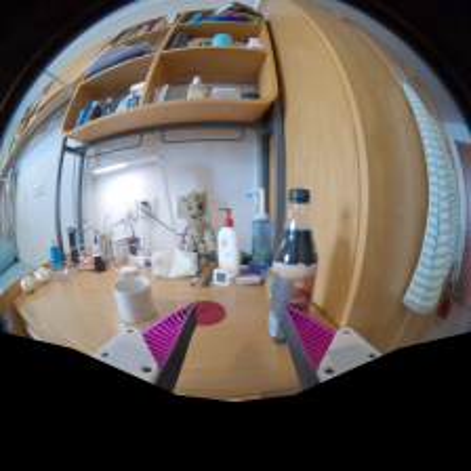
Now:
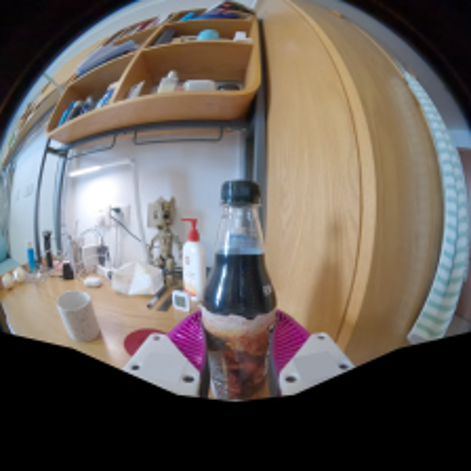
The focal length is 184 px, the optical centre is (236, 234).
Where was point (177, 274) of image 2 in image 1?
[210, 256]
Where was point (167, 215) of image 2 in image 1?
[200, 206]
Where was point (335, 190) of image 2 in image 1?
[343, 189]
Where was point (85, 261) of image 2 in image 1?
[116, 253]
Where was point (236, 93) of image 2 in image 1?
[258, 101]
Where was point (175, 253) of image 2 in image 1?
[207, 238]
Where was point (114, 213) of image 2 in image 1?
[143, 206]
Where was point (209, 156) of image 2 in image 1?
[230, 153]
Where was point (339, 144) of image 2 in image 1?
[346, 158]
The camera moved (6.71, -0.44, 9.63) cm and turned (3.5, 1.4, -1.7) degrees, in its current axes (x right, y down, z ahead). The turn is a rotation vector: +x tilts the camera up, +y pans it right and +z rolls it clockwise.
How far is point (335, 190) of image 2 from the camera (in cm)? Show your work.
In image 1: (343, 189)
Lens distortion: too large to triangulate
Depth ≈ 18.7 cm
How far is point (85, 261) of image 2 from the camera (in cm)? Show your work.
In image 1: (116, 253)
Lens distortion: too large to triangulate
Depth ≈ 47.8 cm
